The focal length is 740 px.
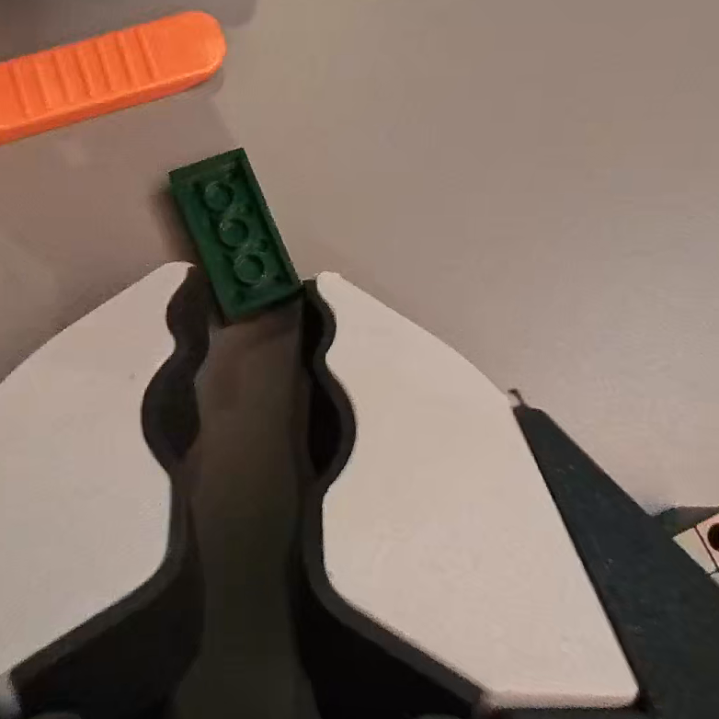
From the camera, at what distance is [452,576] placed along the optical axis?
75mm

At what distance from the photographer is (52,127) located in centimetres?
14.6

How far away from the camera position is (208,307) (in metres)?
0.145

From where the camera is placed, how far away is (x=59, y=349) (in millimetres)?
98
